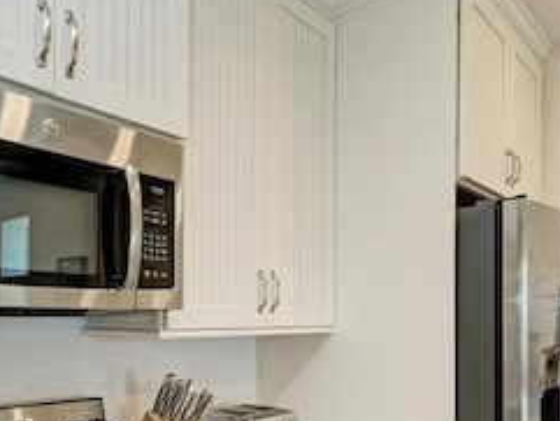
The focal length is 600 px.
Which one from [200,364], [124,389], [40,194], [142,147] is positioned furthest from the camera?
[200,364]

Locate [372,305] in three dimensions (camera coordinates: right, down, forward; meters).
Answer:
(0.28, 0.32, 2.01)

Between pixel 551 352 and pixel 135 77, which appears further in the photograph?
pixel 551 352

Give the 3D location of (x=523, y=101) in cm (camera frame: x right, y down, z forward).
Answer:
(85, -37, 258)

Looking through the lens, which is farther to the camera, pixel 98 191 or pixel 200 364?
pixel 200 364

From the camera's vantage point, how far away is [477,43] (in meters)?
2.13

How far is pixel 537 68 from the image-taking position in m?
2.81

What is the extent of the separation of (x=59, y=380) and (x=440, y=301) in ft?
3.71

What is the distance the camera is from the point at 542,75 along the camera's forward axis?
289 cm

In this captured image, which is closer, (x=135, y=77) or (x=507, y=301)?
(x=135, y=77)

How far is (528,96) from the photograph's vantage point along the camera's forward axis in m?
2.65

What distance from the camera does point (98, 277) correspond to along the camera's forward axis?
3.94 ft

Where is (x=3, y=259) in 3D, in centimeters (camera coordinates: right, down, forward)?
(-51, 9, 101)

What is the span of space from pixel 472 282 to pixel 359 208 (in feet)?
1.43

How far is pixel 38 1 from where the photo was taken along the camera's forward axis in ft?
3.73

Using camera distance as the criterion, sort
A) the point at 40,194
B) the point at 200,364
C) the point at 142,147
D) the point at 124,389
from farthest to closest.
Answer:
the point at 200,364 → the point at 124,389 → the point at 142,147 → the point at 40,194

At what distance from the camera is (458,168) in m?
1.95

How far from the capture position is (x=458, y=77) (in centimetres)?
199

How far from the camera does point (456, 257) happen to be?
1890 millimetres

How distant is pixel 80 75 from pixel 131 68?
155mm

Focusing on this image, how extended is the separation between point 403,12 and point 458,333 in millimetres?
998

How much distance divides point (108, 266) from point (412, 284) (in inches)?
41.4

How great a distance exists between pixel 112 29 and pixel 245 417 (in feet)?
3.66
